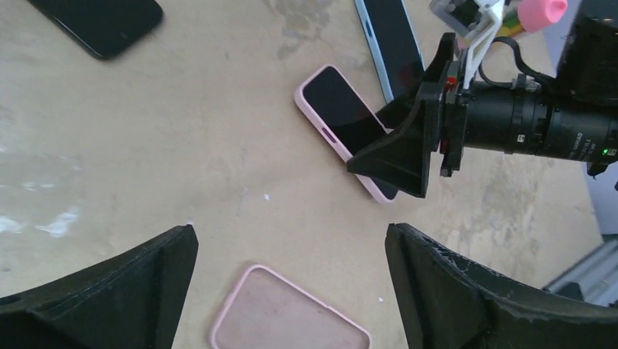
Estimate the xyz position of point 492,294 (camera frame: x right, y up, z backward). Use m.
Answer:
(0.039, -0.025, -0.075)

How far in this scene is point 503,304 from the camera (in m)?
0.067

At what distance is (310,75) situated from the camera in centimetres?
36.9

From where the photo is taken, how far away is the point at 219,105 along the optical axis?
315mm

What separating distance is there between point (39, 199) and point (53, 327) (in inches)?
8.75

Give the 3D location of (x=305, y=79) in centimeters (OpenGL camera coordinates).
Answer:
(-0.4, 9.9, -36.5)

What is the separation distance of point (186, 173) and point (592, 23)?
292mm

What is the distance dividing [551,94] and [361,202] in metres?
0.195

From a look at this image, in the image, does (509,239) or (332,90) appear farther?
(509,239)

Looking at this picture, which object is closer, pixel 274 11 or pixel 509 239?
pixel 274 11

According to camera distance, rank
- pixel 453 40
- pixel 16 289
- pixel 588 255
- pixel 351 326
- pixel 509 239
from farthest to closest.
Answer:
pixel 588 255 > pixel 509 239 > pixel 351 326 > pixel 453 40 > pixel 16 289

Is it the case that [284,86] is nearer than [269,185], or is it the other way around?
[269,185]

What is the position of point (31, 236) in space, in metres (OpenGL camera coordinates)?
(-0.186, -0.041, -0.235)

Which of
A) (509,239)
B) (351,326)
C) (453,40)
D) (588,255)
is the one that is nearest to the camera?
(453,40)

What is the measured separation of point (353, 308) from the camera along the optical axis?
352 mm

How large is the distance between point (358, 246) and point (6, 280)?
0.283 m

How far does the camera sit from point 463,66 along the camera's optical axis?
26.8 cm

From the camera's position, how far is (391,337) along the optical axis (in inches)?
14.53

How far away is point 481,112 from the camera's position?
0.269m

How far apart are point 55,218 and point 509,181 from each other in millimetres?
547

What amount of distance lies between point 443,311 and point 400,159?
0.217 m

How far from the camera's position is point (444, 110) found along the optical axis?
26.1 cm

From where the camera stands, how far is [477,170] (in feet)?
1.588
